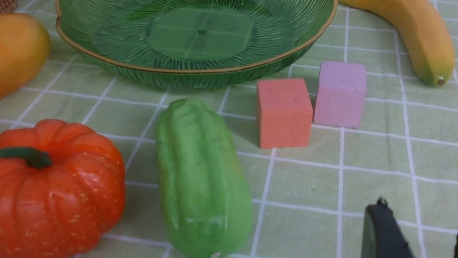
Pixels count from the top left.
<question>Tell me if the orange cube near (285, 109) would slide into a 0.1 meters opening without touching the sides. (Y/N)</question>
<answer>Y</answer>
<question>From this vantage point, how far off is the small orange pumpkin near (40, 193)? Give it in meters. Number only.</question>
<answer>0.202</answer>
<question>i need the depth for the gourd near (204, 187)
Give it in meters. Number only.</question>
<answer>0.223</answer>
